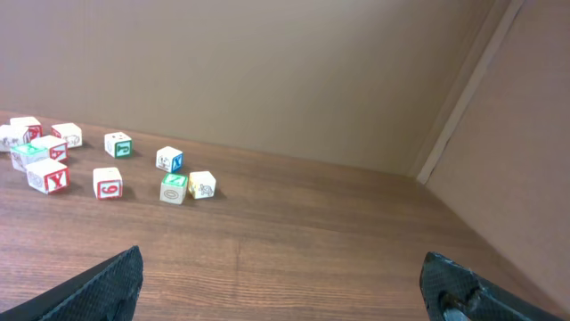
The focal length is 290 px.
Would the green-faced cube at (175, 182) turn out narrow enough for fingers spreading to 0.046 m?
yes
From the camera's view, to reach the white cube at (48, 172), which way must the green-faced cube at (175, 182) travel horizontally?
left
